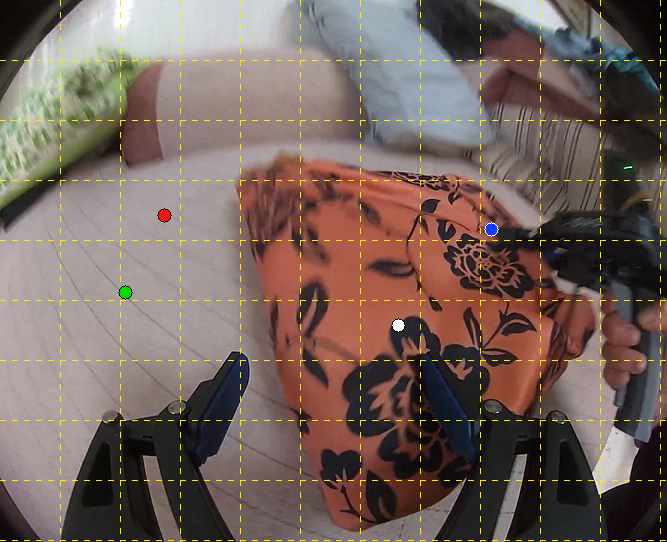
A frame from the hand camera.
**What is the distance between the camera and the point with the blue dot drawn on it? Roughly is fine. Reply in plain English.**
It's 20 cm away.

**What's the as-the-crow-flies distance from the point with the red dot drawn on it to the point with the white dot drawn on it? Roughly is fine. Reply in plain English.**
They're about 28 cm apart.

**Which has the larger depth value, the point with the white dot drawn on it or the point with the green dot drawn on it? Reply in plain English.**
The point with the green dot drawn on it is deeper.

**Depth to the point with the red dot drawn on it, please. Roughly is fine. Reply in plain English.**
24 cm from the camera.

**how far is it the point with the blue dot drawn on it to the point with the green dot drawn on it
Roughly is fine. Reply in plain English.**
Close to 34 cm.

